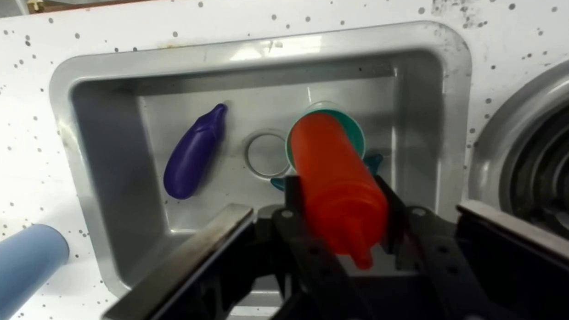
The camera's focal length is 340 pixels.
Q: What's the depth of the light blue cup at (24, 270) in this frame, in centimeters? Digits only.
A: 22.1
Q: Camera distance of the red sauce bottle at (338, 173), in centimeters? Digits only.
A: 14.4
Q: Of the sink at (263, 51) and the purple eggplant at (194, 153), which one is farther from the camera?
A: purple eggplant
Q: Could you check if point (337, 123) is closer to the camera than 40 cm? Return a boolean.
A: true
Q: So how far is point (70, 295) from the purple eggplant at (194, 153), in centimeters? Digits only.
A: 15.4
